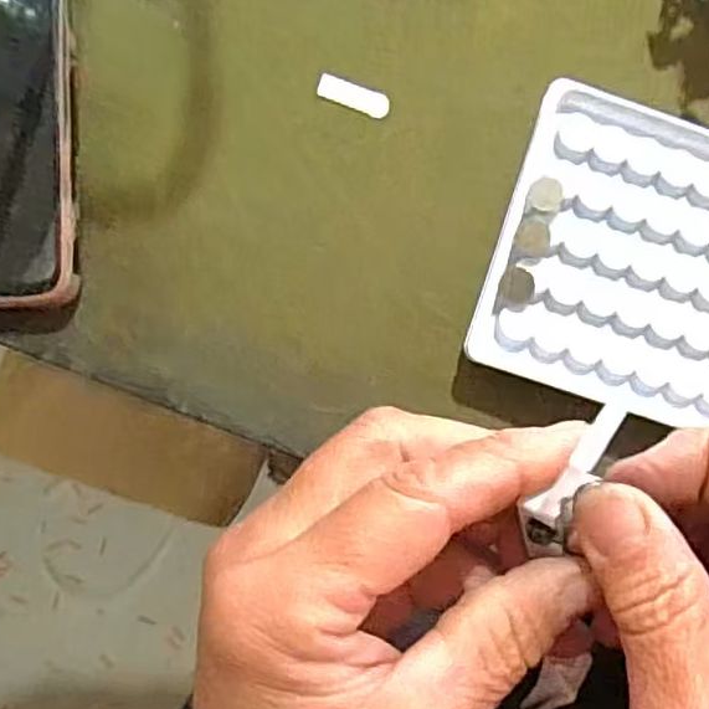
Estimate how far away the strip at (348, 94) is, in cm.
25.9
